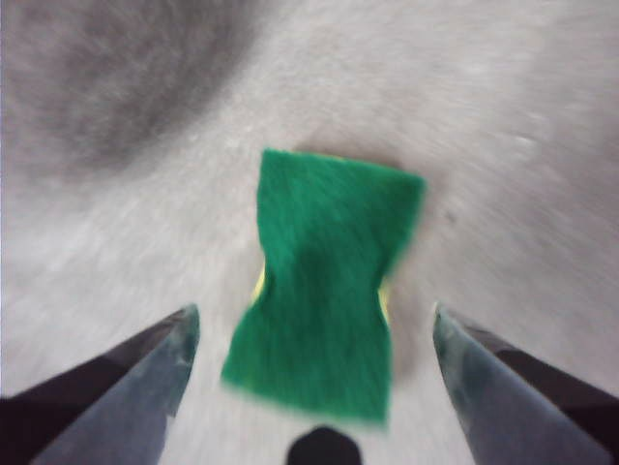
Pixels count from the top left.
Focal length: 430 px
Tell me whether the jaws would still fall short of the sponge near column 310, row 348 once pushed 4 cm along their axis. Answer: no
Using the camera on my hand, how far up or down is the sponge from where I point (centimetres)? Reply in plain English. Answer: 3.3 cm down in the wrist view.
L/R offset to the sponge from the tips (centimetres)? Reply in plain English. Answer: 0.2 cm to the left.
